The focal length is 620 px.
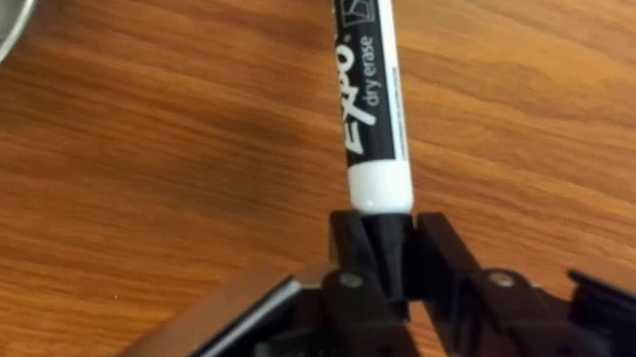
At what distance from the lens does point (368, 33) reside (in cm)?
17.7

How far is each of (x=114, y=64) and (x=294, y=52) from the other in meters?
0.066

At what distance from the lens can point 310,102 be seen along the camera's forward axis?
240 millimetres

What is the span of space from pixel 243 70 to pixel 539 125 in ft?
0.396

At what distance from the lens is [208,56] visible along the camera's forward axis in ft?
0.751

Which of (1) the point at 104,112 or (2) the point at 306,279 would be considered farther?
(1) the point at 104,112

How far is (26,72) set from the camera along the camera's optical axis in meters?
0.224

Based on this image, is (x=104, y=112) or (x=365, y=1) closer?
(x=365, y=1)

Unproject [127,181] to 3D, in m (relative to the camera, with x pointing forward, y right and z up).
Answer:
(0.245, -0.076, -0.001)

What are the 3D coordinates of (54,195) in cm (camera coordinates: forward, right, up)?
(24.3, -10.5, -0.7)

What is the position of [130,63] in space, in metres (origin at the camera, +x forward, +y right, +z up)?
(0.226, -0.069, 0.042)

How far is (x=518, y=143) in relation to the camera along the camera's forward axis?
10.14 inches

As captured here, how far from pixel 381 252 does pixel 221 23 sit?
11.6cm

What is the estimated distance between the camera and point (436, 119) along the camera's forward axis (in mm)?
249

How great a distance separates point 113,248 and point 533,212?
0.585 ft

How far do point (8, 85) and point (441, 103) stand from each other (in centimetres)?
16.4

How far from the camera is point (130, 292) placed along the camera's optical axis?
264 mm

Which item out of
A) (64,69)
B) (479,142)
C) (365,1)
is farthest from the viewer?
(479,142)

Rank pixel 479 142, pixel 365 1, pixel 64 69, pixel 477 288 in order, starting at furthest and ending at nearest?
pixel 479 142
pixel 64 69
pixel 365 1
pixel 477 288

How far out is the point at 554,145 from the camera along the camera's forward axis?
0.260 meters

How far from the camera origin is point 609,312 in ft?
0.392

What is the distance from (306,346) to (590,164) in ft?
0.645

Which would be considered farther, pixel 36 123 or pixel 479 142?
pixel 479 142
